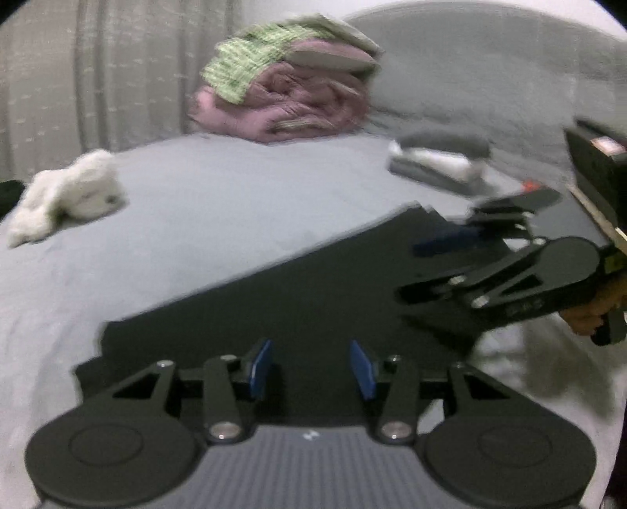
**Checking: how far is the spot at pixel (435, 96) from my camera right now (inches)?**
33in

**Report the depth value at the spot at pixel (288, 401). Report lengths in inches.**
6in

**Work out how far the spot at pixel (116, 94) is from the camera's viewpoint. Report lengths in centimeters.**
152cm

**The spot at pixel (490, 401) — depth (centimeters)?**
6cm

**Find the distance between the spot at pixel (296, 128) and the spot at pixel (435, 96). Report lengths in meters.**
0.51m

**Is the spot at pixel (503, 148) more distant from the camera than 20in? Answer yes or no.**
Yes

